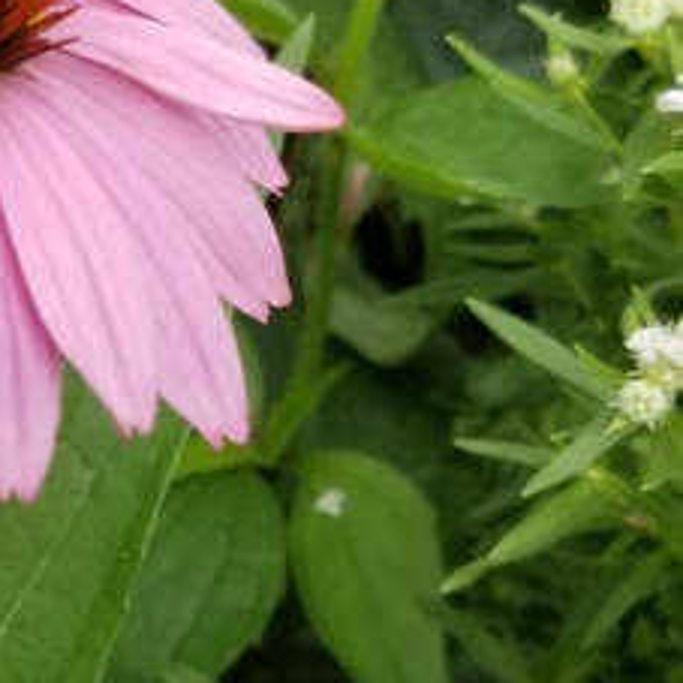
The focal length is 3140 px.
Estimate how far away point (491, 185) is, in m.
0.351
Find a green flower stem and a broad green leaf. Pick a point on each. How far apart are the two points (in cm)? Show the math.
Green flower stem: pixel (368, 16), depth ≈ 38.6 cm
Broad green leaf: pixel (476, 148), depth ≈ 36.0 cm
Gap across the image ≈ 1.8 cm
Depth gap = 38.6 - 36.0 = 2.6 cm
Straight-line distance = √(gap across the image² + depth gap²) = √(1.8² + 2.6²) = 3.2 cm
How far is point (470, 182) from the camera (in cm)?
34.8
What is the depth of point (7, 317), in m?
0.262
